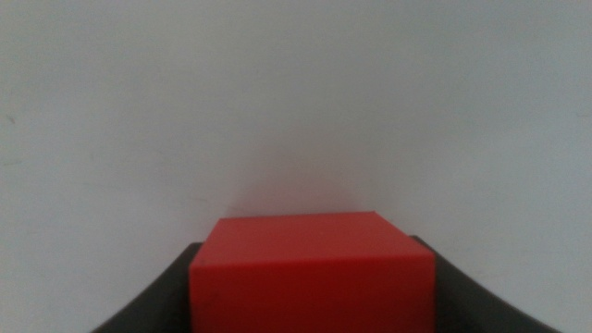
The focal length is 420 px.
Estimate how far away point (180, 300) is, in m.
0.090
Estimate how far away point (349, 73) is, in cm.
13.2
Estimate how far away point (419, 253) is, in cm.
10.0
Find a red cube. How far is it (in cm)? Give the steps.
Position in the image: (321, 272)
Edges: (190, 272), (434, 272)
Size in the image = 434 − 190 = 244 px
True size ≈ 5.3 cm
Distance from the camera = focal length × true size / size in the image = 420 × 5.3 / 244 = 9.1 cm
